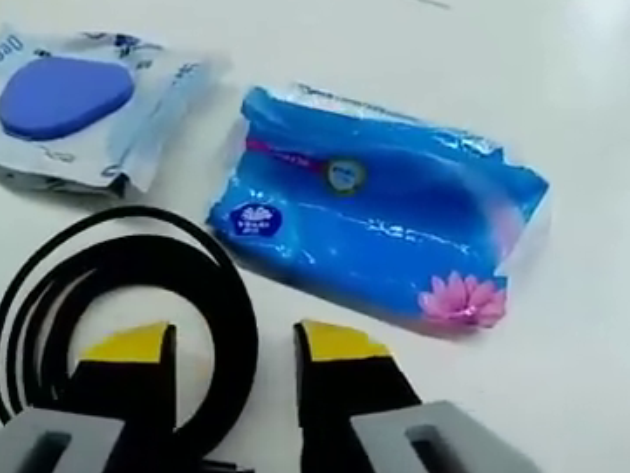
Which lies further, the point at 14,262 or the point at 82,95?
the point at 82,95

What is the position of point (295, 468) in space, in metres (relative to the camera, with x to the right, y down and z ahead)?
(-0.002, 0.085, 0.116)

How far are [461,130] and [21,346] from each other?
0.807 ft

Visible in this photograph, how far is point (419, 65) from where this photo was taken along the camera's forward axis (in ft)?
0.724

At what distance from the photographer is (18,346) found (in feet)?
0.372

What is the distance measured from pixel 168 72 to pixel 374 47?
0.137m

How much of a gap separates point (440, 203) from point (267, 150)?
73 millimetres

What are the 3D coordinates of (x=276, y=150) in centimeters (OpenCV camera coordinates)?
(-1.5, -3.5, 14.6)

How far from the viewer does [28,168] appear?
0.465 ft

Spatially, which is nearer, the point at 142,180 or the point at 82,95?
the point at 142,180

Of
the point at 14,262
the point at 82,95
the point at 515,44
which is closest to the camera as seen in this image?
the point at 14,262

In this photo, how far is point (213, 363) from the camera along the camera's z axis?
4.86 inches

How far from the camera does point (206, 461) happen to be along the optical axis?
109 millimetres

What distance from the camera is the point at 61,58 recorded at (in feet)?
0.613

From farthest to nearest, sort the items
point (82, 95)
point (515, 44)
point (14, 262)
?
point (515, 44)
point (82, 95)
point (14, 262)

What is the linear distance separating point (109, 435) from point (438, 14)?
1.090ft

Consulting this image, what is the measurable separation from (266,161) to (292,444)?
0.368ft

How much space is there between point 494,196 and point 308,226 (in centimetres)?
7.7

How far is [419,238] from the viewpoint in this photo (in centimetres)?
14.4

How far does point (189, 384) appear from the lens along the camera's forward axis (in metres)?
0.126

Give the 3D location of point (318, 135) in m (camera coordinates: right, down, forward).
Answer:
(0.002, -0.039, 0.141)

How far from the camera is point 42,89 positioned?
0.169m

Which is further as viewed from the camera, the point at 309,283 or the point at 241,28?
the point at 241,28
